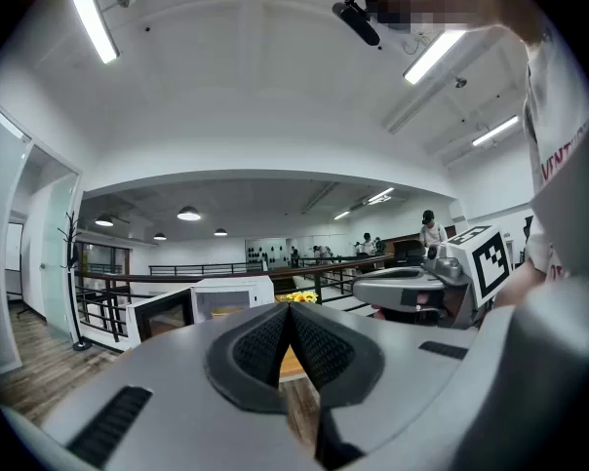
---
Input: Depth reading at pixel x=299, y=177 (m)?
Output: 1.77
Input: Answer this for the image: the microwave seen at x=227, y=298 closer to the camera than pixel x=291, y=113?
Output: yep
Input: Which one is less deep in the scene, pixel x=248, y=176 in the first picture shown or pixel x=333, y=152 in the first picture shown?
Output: pixel x=248, y=176 in the first picture shown
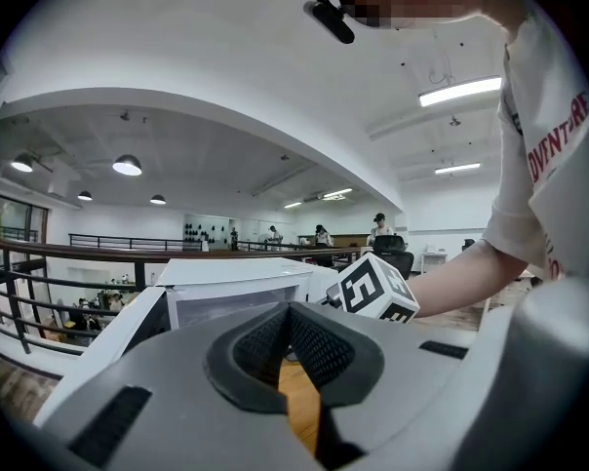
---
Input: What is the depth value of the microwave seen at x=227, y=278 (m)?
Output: 0.28
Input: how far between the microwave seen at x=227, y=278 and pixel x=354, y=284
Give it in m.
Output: 0.25
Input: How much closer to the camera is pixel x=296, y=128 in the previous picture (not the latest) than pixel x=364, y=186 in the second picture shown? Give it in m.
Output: 0.71
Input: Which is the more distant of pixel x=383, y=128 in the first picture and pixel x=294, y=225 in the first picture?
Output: pixel x=294, y=225 in the first picture
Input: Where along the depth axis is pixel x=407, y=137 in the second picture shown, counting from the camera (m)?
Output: 2.52
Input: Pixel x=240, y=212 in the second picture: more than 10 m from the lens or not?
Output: nope
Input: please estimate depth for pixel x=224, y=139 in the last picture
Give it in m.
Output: 2.86
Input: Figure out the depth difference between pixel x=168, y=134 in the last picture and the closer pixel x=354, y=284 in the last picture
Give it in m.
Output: 2.09
